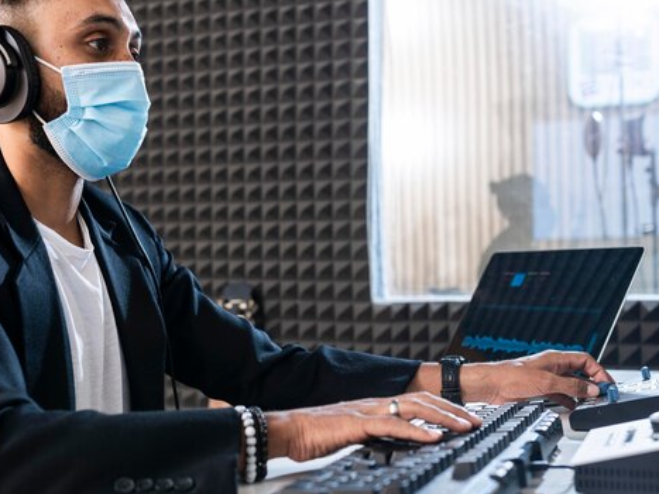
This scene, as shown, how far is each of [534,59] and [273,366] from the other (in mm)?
1451

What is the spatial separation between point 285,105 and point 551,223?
0.80 metres

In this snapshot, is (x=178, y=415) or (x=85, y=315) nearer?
(x=178, y=415)

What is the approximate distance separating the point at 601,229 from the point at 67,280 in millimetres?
1573

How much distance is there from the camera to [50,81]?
129 cm

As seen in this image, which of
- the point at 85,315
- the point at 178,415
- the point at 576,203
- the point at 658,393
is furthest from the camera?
the point at 576,203

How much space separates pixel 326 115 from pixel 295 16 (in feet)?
0.99

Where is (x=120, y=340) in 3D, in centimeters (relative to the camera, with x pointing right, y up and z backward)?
(-29, -13, -128)

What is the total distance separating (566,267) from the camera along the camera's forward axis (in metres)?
1.41

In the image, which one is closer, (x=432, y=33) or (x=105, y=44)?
(x=105, y=44)

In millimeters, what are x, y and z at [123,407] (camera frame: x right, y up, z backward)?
(-285, -222, -1276)

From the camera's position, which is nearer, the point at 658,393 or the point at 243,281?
the point at 658,393

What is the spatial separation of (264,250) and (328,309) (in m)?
0.25

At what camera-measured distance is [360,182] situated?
8.33 feet

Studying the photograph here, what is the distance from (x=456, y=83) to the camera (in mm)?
2557

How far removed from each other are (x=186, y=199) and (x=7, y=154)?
4.77ft

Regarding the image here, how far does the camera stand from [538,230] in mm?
2466

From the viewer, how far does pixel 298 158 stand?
259 cm

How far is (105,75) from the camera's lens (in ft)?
4.30

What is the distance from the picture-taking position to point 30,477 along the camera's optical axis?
78cm

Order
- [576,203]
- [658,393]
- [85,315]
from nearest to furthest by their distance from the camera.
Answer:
1. [658,393]
2. [85,315]
3. [576,203]

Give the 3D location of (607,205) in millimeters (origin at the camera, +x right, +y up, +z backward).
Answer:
(716, 107, -2393)

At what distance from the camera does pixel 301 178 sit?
259 centimetres
